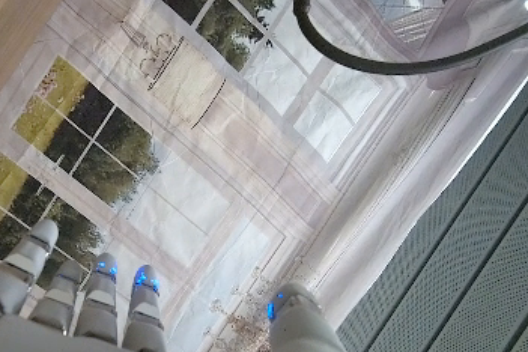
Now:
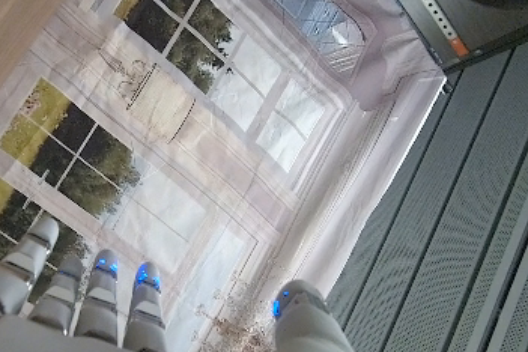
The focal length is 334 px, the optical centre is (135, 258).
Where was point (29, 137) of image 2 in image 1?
[44, 121]
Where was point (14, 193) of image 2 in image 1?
[28, 178]
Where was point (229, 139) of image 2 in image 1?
[262, 123]
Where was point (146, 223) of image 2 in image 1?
[163, 213]
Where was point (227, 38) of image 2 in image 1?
[270, 4]
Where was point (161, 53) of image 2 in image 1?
[190, 24]
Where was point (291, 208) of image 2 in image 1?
[328, 202]
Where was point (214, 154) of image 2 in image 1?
[243, 140]
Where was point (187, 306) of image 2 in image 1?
[201, 300]
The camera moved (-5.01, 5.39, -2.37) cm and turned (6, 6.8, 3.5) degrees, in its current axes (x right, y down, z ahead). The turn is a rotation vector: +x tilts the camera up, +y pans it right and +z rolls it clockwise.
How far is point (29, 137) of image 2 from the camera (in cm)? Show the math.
Same point in image 1: (44, 121)
Lens distortion: small, but non-square pixels can throw off triangulation
Estimated depth ≈ 62.2 cm
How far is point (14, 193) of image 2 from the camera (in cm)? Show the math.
Same point in image 1: (28, 178)
Lens distortion: small, but non-square pixels can throw off triangulation
Estimated depth ≈ 61.6 cm
